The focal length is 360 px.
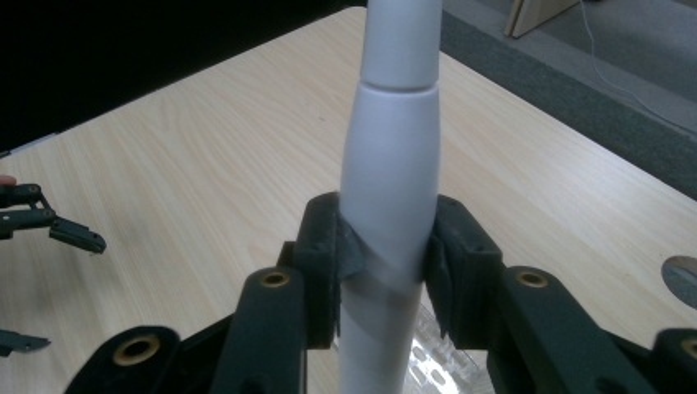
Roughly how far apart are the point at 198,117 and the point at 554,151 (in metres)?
0.408

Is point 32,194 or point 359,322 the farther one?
point 32,194

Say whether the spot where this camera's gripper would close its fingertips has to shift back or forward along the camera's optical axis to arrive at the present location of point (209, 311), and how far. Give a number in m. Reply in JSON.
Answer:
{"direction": "forward", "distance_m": 0.183}

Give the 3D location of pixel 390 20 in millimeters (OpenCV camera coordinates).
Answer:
(8, -35, 70)

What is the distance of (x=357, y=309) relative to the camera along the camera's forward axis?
0.097 meters

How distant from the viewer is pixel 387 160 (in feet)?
0.257

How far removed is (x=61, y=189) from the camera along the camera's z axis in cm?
37.8

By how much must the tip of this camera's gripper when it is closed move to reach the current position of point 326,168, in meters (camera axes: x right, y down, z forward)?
(-0.031, -0.037, 0.265)

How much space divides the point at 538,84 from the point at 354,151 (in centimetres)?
162.5

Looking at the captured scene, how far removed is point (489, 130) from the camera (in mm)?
398

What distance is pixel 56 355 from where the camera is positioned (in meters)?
0.281

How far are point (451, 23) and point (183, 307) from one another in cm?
182.2

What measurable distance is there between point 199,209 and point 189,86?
0.672 feet

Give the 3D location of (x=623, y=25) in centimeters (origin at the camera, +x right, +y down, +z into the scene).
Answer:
(127.1, -79.0, 163.4)

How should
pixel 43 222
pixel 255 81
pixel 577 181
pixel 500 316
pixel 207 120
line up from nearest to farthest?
pixel 500 316
pixel 43 222
pixel 577 181
pixel 207 120
pixel 255 81

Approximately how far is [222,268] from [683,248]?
1.317 feet

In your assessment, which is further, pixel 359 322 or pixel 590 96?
pixel 590 96

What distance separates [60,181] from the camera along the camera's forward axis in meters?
0.385

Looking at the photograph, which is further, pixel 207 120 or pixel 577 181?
pixel 207 120

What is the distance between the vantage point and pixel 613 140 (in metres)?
1.255

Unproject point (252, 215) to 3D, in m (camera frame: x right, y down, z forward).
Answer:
(-0.093, 0.019, 0.347)

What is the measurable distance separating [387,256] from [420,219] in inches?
0.49

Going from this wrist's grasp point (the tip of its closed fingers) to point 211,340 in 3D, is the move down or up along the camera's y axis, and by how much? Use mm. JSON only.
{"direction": "down", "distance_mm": 20}

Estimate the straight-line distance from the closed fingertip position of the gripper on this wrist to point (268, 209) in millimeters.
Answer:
253

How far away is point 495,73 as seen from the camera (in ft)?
4.923

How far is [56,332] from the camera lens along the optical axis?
29.1 cm

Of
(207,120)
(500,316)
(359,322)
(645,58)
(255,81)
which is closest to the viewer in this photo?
(500,316)
